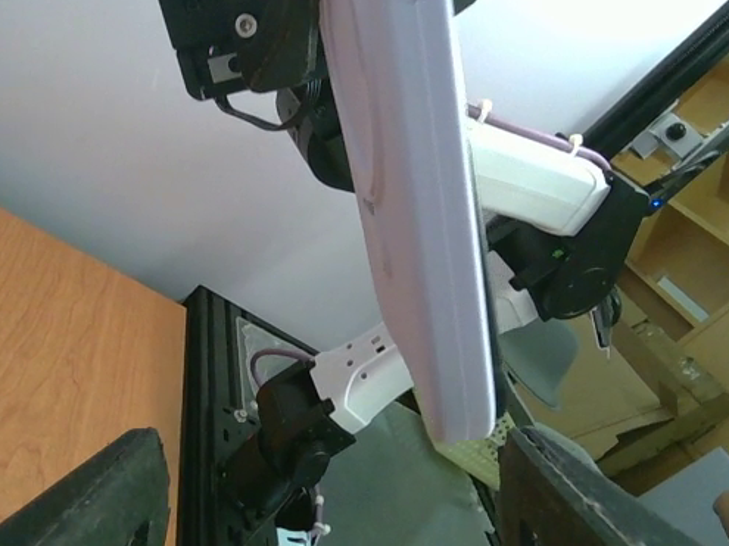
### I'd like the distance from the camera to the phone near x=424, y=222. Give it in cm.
Close to 9.8 centimeters.

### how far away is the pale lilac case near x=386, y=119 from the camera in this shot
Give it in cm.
9.4 centimeters or so.

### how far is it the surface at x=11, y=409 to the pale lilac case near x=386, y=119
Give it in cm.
About 47.6 centimeters apart.

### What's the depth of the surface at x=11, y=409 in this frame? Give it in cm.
Its depth is about 44.7 centimeters.

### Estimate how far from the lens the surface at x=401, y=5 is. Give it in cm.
It's about 8.4 centimeters away.

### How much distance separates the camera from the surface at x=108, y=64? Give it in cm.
I'd say 60.4 centimeters.

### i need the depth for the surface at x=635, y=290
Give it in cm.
It's roughly 373.4 centimeters from the lens.

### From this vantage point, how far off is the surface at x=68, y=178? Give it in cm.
Its depth is about 66.2 centimeters.

